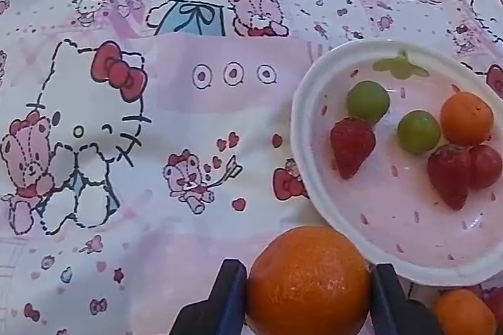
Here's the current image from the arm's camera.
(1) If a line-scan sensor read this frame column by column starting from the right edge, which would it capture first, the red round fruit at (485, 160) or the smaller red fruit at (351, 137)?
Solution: the red round fruit
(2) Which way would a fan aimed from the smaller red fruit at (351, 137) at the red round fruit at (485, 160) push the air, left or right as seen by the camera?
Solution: right
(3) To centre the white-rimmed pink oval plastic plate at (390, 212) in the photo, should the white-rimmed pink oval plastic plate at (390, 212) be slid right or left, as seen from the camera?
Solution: left
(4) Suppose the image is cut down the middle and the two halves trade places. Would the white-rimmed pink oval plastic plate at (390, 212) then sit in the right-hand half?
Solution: no
